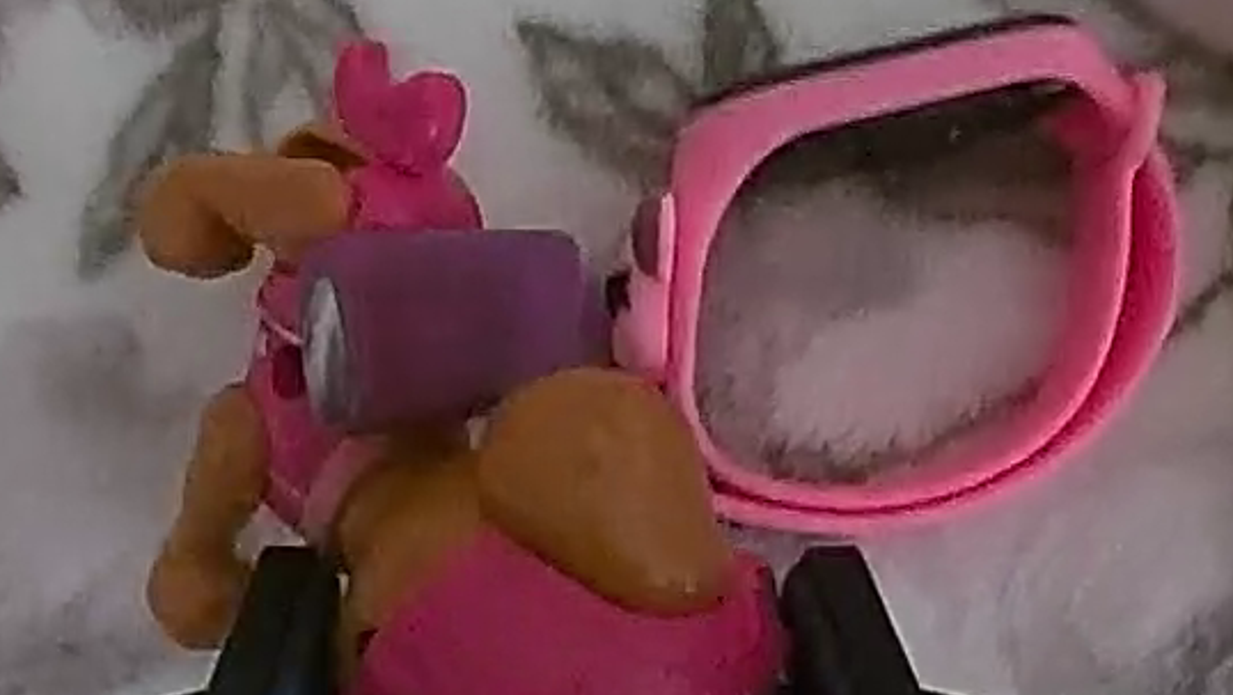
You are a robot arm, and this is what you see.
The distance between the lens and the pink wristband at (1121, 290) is 14.2 cm.
